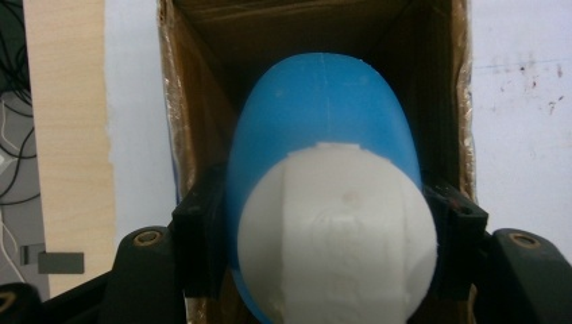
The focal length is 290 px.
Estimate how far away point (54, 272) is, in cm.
27.7
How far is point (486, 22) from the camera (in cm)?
25.4
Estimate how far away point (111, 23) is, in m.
0.258
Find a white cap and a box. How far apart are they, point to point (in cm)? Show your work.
White cap: at (339, 239), depth ≈ 5.5 cm
Box: at (227, 37), depth ≈ 12.9 cm
Difference in the image plane ≈ 7.9 cm
Depth difference = 12.9 − 5.5 = 7.4 cm
Total distance = √(difference in the image plane² + depth difference²) = √(7.9² + 7.4²) = 10.8 cm
